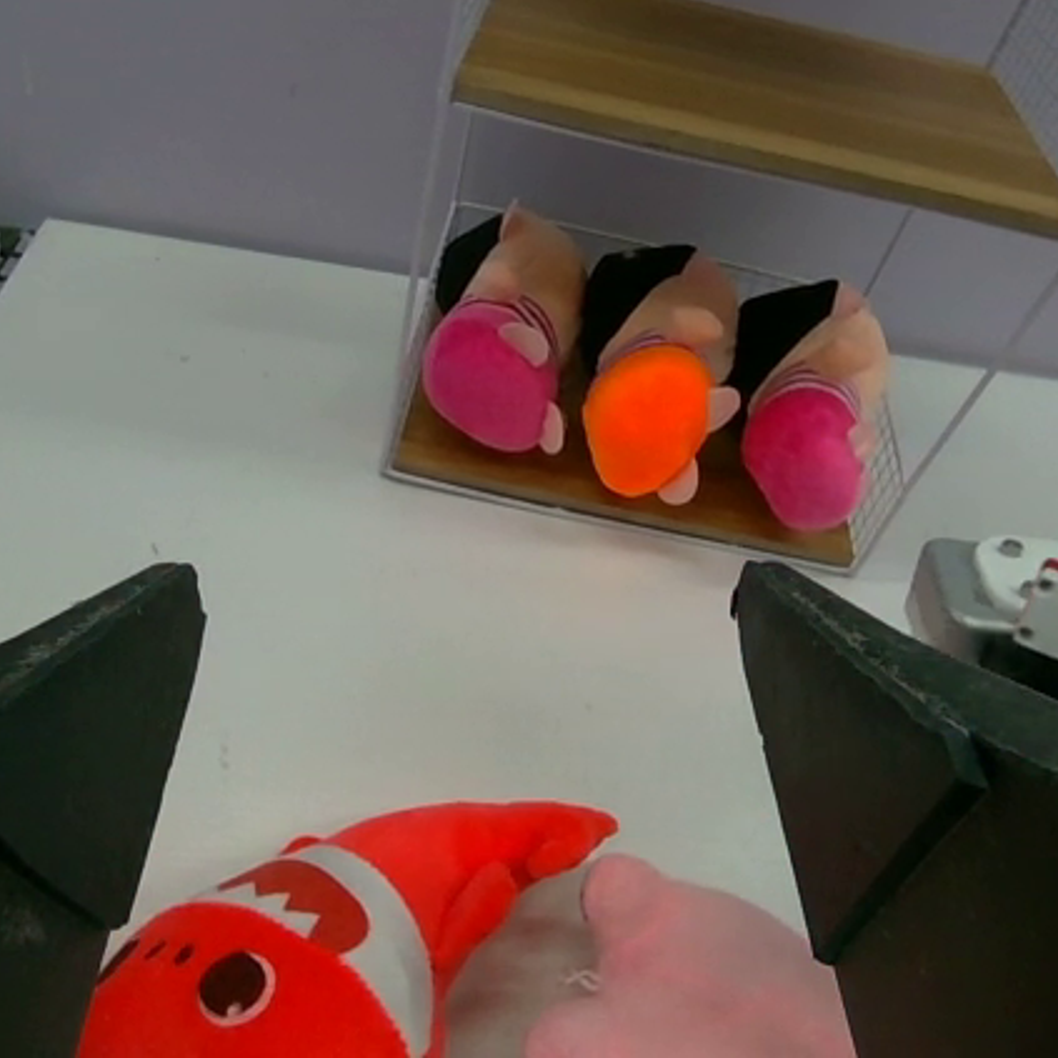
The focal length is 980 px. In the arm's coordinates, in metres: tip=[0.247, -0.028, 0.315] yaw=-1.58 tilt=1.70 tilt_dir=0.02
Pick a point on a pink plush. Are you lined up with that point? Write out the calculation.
Pink plush: at (704, 976)
Where the gripper would land if lowered straight down: (363, 1032)
Gap right in the picture ≈ 0.119 m
Gap up in the picture ≈ 0.031 m
Picture right, in the arm's axes = (cos(yaw), sin(yaw)) = (cos(-1.58), sin(-1.58)) = (-0.009, -1.000)
Picture up, in the arm's axes = (-sin(yaw), cos(yaw)) = (1.000, -0.009)
Move = gap right * picture right + gap up * picture up = 0.119 * (-0.009, -1.000) + 0.031 * (1.000, -0.009) = (0.030, -0.119) m
New position = tip + move = (0.247, -0.028) + (0.030, -0.119) = (0.277, -0.147) m
Length of the move = sqrt(0.030^2 + (-0.119)^2) = 0.123 m
Lined up (within 0.02 m)? 0.123 >= 0.02, so no
